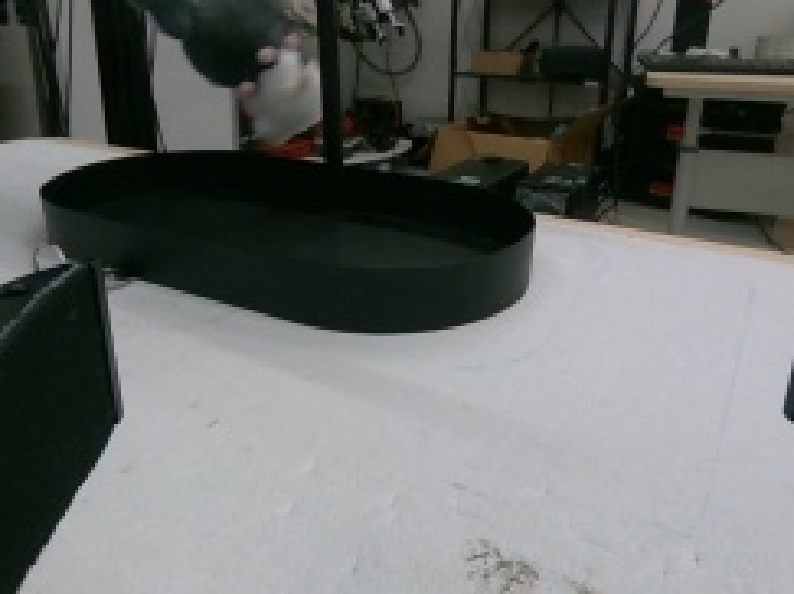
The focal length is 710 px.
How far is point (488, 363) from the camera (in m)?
0.276
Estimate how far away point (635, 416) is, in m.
0.242
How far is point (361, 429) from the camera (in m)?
0.235
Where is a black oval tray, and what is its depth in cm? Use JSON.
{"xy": [334, 275], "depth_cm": 29.7}
